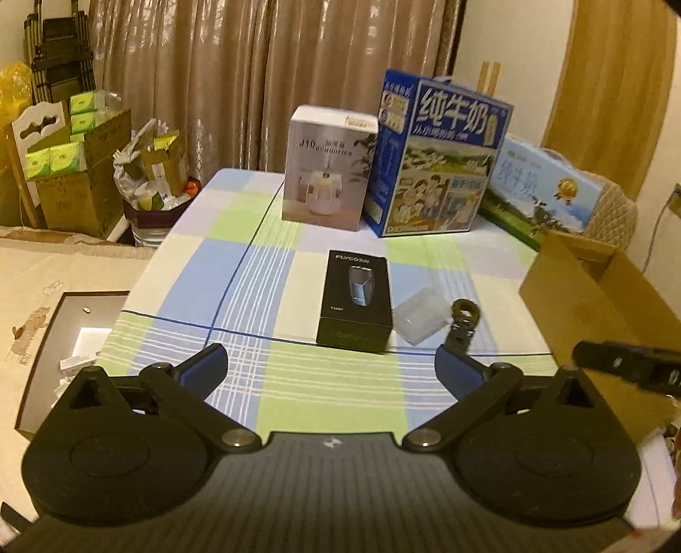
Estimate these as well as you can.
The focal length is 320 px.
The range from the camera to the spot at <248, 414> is 27.0 centimetres.
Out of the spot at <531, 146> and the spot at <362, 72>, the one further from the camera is the spot at <362, 72>.
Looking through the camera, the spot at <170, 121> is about 132.0 centimetres away.
